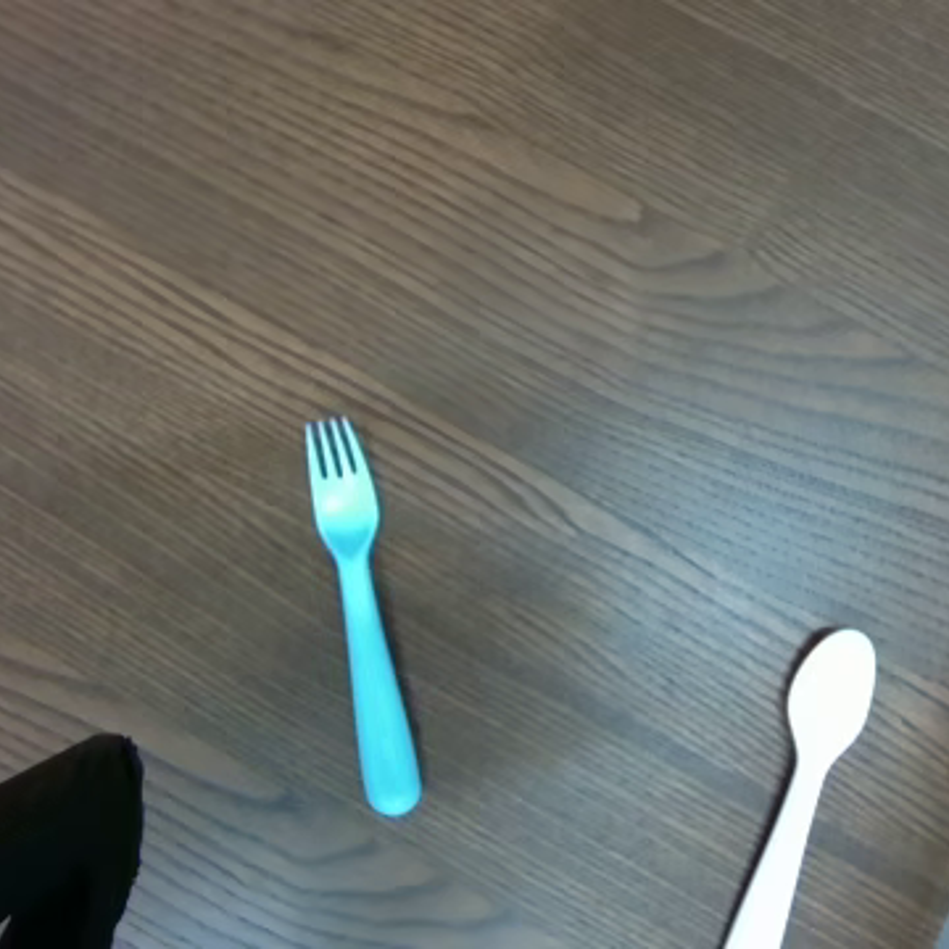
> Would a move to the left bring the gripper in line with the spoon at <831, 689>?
Nope
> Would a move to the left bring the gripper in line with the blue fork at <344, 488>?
Yep
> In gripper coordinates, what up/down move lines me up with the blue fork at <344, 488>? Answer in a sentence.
In the end effector's frame, the vertical correction needed to align with the blue fork at <344, 488> is 8.4 cm down.
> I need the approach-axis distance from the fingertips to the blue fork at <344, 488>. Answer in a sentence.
Along the tool axis, the blue fork at <344, 488> sits beyond the tool tip by 23.5 cm.
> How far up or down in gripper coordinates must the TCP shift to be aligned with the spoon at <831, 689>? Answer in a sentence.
The TCP, moving up or down in the gripper's frame to center on the spoon at <831, 689>, needs to go 15.8 cm down.
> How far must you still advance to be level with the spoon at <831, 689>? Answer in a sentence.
Depth-wise, along the approach, the spoon at <831, 689> lies in front of the fingers by 20.3 cm.
